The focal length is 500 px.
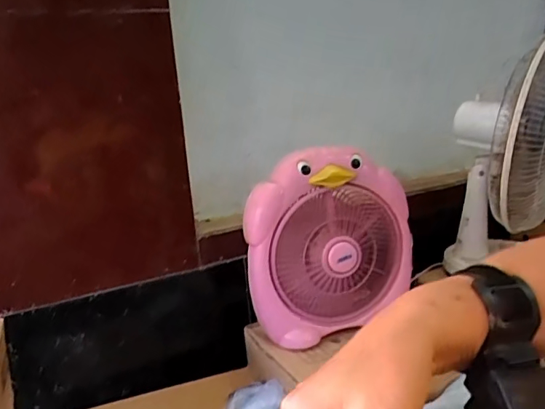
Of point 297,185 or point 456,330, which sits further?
point 297,185

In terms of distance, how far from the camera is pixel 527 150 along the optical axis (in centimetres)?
88.1

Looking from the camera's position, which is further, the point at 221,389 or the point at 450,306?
the point at 221,389

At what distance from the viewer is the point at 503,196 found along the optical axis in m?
0.903

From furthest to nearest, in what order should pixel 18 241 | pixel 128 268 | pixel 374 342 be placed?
pixel 128 268 → pixel 18 241 → pixel 374 342

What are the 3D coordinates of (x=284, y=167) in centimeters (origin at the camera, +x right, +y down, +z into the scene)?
(2.1, -6.5, 86.4)

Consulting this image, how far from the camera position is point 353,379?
25.8 centimetres

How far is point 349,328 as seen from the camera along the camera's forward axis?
0.930 meters

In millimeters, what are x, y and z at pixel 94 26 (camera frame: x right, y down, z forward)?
(-330, -329, 926)

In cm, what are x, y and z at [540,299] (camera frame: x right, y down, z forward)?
(16.3, 5.8, 30.5)

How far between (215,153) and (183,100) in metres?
0.160

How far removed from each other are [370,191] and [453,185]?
401 mm

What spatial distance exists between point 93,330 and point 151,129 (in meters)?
0.394

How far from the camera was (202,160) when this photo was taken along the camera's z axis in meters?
1.113

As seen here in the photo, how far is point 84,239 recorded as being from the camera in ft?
2.986

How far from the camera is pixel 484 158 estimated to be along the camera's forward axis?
1.015 meters

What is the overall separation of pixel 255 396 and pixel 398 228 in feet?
1.268

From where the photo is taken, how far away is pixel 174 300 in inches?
39.25

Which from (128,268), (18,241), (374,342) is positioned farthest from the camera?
(128,268)

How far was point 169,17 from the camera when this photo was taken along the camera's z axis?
3.101 feet

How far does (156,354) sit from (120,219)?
0.946 ft

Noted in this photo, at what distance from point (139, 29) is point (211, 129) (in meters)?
0.241

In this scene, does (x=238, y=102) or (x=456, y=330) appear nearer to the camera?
(x=456, y=330)
